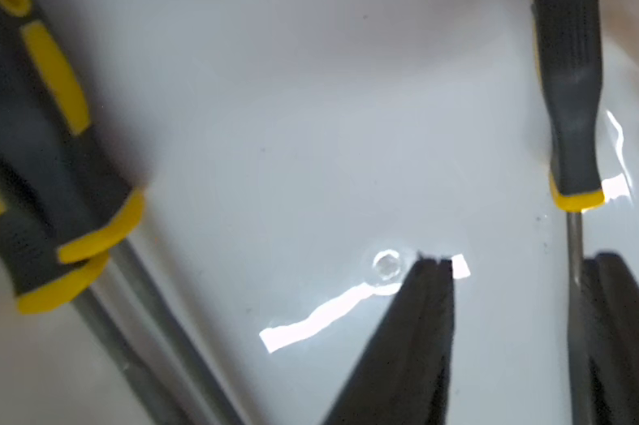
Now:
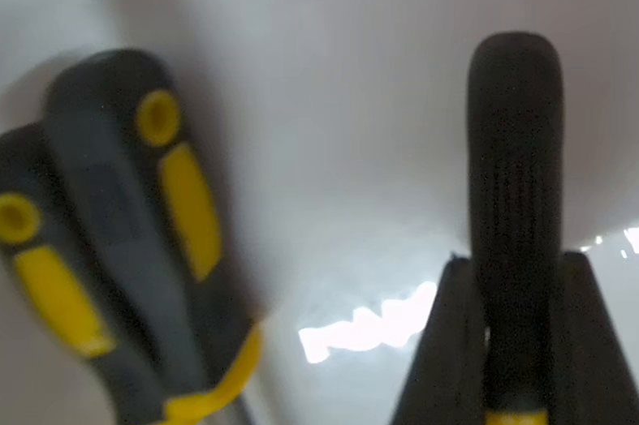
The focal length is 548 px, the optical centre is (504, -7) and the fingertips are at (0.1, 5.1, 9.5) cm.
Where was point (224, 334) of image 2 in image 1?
[106, 189]
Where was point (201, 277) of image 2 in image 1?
[75, 133]
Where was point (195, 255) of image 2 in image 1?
[67, 112]
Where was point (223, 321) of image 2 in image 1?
[104, 175]
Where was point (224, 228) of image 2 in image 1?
[92, 103]
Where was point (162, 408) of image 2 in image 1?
[56, 259]
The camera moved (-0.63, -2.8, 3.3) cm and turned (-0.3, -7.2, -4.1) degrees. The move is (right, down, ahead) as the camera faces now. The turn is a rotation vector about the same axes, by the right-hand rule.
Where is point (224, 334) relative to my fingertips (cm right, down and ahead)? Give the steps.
Same point in image 1: (106, 189)
Lens distortion: small
Corrected for the turn = (106, 189) rotated by (0.3, 7.2, 4.1) degrees = (192, 146)
Parallax in y = 146 - 334 = -188 px
Pixels from centre = 146 - (-7) = 153 px
Depth = (focal length × move down - pixels from centre × move ahead) / parallax = (548 × (-2.8) - 153 × 3.3) / (-188) = (-1534.4 - 504.9) / (-188) = -2039.3 / (-188) = 10.8 cm
Right of the camera ≈ -5.5 cm
Down from the camera ≈ 6.3 cm
Offset = (right, down, depth) - fingertips = (-5.5, 6.3, 10.8) - (0.1, 5.1, 9.5) = (-5.6, 1.2, 1.3) cm
Between the fingers? no
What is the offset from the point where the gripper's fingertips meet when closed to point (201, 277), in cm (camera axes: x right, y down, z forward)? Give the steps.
Same point in image 1: (75, 133)
Lens distortion: small
Corrected for the turn = (75, 133) rotated by (0.3, 7.2, 4.1) degrees = (169, 92)
Parallax in y = 92 - 277 = -185 px
Pixels from centre = 92 - (-7) = 99 px
Depth = (focal length × move down - pixels from centre × move ahead) / parallax = (548 × (-2.8) - 99 × 3.3) / (-185) = (-1534.4 - 326.7) / (-185) = -1861.1 / (-185) = 10.1 cm
Right of the camera ≈ -5.6 cm
Down from the camera ≈ 4.9 cm
Offset = (right, down, depth) - fingertips = (-5.6, 4.9, 10.1) - (0.1, 5.1, 9.5) = (-5.7, -0.2, 0.6) cm
Between the fingers? no
